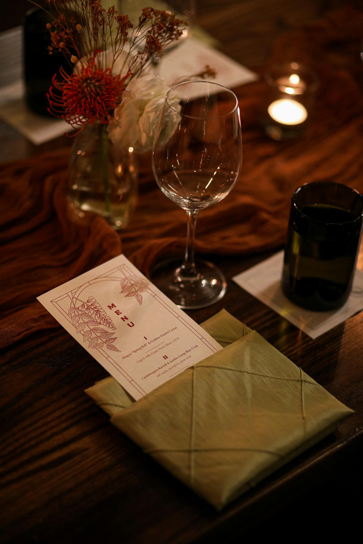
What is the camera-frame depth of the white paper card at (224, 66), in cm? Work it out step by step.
Edges: (154, 71), (256, 75)
Actual size across the view ≈ 22.6 cm
Size in the image = √((256 − 154)² + (75 − 71)²) = 102 px
Focal length ≈ 530 px
Depth = focal length × actual size / size in the image = 530 × 22.6 / 102 = 117.4 cm
